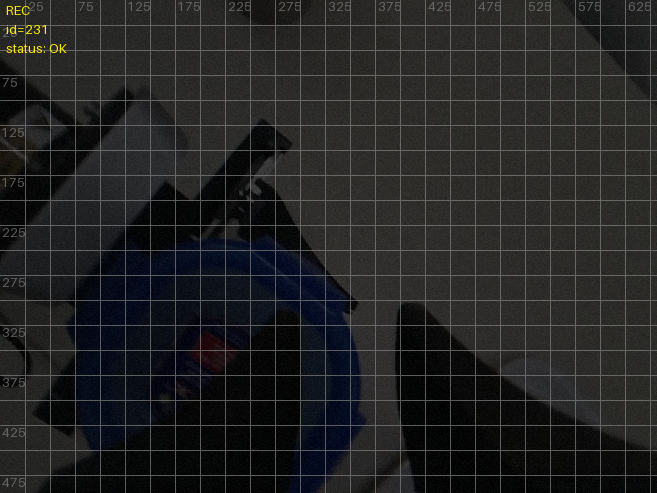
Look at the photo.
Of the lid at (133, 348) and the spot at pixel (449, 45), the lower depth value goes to the lid at (133, 348).
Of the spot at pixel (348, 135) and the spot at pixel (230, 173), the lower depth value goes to the spot at pixel (230, 173).
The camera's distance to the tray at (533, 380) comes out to 36.2 cm.
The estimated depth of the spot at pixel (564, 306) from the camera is 37.8 cm.
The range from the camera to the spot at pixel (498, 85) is 41.3 cm.
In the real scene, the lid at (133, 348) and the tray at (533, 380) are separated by 29.5 cm, point to point.
